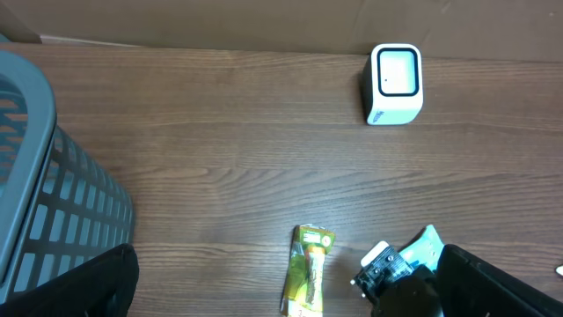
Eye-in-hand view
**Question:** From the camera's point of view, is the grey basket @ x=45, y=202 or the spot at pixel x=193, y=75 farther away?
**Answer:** spot at pixel x=193, y=75

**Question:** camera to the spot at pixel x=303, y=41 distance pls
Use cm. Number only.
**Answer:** 57

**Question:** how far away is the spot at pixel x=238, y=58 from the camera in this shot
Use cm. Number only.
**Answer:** 57

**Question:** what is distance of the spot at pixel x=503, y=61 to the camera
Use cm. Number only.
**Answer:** 61

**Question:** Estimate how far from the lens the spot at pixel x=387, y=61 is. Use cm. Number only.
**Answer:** 49

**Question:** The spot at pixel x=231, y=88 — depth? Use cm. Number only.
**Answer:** 55

